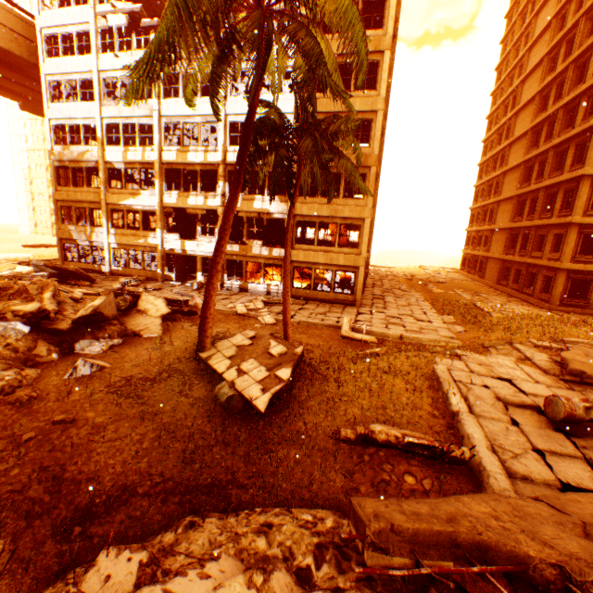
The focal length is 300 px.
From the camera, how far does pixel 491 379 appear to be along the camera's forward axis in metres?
8.56

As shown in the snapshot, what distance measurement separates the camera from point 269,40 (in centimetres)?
672

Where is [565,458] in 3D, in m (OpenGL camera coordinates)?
(4.99, -3.00, -5.50)

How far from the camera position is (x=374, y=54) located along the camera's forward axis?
16.7 m

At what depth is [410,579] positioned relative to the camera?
3.49m

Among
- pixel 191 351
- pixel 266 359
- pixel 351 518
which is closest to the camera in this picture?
pixel 351 518

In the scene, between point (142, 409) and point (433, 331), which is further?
point (433, 331)

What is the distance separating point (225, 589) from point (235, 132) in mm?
26592

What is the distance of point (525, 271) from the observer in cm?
2573

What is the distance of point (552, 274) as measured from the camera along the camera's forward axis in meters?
21.9

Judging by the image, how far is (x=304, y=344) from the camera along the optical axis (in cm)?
1170

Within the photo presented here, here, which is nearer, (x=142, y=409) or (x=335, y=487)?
(x=335, y=487)

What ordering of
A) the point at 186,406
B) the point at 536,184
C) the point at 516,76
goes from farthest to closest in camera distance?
the point at 516,76 → the point at 536,184 → the point at 186,406

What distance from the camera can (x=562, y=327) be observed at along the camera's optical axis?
14.0 metres

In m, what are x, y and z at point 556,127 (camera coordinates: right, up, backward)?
(20.65, 13.44, -23.56)

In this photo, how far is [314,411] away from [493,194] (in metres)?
39.6

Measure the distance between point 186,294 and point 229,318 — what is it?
2.44 m

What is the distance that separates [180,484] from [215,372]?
399 cm

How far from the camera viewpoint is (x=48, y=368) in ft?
26.9

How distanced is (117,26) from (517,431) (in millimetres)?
30570

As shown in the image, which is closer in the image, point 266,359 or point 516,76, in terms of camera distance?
point 266,359

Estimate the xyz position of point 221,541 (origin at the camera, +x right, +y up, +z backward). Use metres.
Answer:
(-1.02, -3.36, -4.06)

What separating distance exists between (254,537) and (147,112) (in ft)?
82.4
